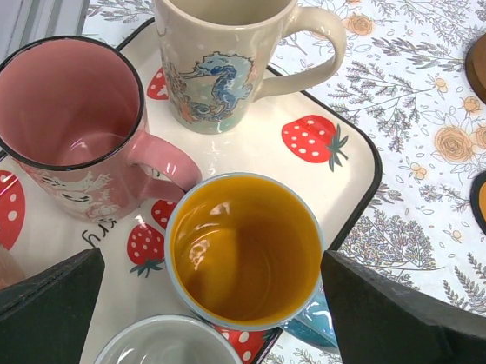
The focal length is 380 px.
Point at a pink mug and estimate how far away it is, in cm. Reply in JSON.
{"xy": [66, 117], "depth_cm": 27.4}
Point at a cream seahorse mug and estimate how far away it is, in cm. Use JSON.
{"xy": [220, 35], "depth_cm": 21.1}
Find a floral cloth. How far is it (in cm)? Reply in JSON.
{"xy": [399, 90], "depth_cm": 37.9}
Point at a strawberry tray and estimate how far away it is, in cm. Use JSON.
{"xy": [263, 148], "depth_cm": 34.2}
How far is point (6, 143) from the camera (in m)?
0.197
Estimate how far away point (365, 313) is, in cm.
10.6
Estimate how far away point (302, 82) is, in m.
0.284
